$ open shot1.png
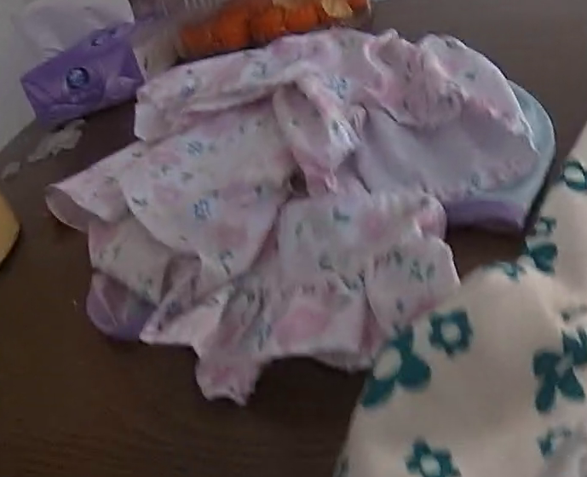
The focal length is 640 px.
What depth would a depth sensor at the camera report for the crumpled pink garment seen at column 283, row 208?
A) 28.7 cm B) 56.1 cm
A)
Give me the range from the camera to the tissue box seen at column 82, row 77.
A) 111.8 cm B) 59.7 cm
B)
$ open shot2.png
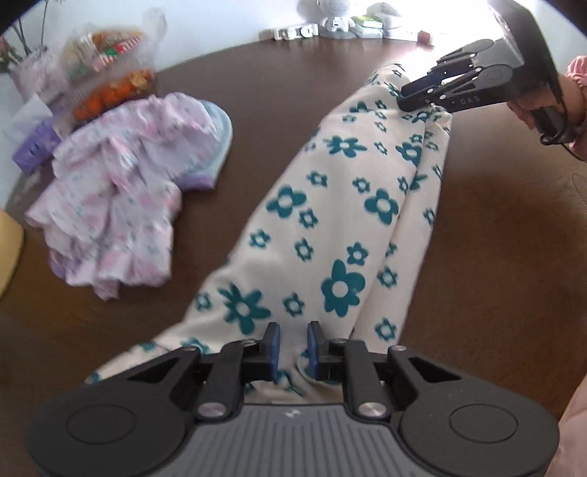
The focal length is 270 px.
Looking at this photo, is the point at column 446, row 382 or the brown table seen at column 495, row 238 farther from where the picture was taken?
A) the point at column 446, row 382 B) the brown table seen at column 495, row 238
B)
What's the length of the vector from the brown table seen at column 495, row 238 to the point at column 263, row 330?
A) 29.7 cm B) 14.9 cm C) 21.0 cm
C)
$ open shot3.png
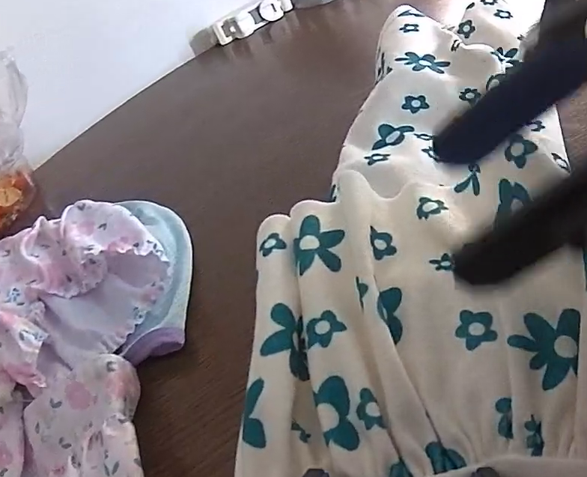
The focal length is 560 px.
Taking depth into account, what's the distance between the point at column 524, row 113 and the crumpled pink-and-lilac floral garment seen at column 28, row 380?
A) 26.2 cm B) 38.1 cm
A)
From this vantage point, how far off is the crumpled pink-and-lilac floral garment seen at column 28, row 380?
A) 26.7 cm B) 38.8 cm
A)
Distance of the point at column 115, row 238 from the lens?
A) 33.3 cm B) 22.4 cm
A)
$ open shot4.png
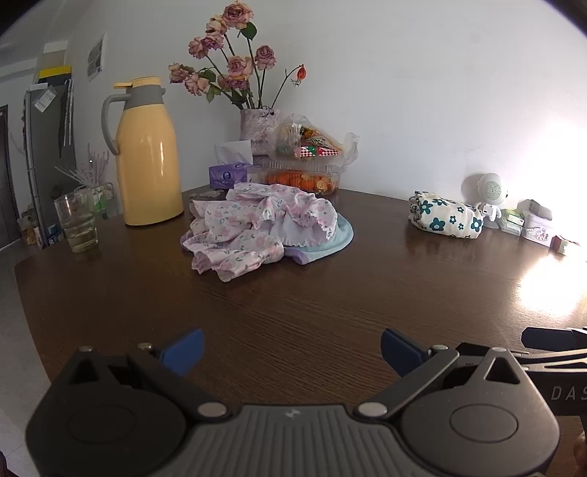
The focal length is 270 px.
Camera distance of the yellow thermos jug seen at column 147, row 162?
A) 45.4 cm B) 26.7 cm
A)
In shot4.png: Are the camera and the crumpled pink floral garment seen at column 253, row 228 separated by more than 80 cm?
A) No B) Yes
A)
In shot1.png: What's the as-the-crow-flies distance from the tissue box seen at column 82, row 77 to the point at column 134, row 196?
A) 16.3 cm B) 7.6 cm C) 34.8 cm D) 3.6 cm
C)
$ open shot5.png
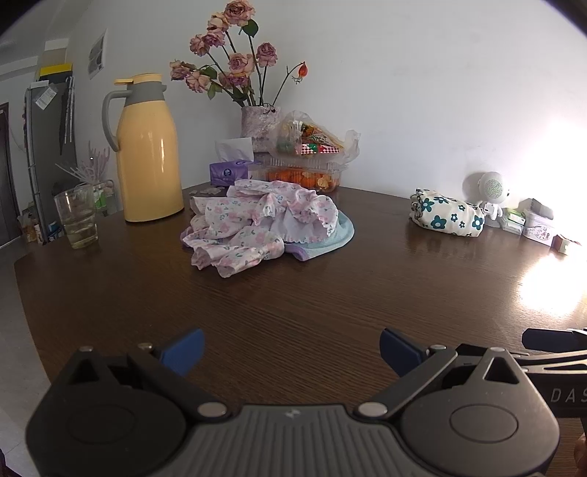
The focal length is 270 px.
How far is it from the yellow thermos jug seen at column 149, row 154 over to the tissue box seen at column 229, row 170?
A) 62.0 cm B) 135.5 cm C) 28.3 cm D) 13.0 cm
C)
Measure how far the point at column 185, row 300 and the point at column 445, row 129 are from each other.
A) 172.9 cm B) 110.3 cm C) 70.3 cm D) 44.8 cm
C)
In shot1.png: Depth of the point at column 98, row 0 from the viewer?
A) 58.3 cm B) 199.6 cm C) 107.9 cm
A)
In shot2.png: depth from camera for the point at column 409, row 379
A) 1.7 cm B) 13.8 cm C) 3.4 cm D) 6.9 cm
D)
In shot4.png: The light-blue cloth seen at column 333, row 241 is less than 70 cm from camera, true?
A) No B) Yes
B)
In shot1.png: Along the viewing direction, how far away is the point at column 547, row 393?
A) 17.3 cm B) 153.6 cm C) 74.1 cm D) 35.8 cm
A)
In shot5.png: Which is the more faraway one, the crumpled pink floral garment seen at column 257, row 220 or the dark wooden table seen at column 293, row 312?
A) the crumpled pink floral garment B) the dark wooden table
A)
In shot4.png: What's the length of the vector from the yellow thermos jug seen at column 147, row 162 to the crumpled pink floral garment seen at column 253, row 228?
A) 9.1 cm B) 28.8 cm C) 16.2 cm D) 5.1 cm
B)
